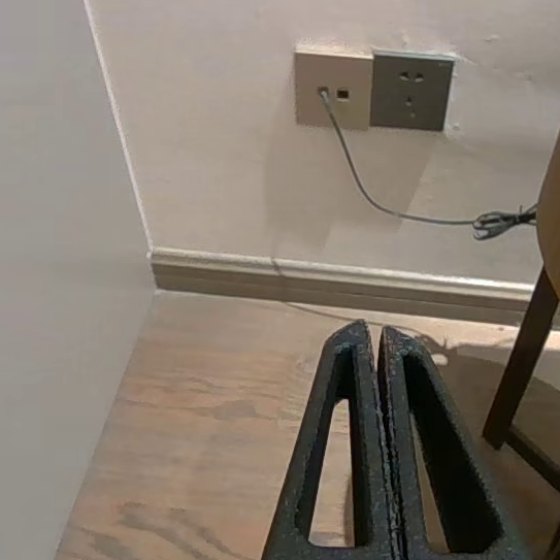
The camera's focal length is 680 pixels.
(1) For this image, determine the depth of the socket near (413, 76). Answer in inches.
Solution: 28 in from the camera.
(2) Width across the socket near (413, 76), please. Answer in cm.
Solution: I'd say 8 cm.
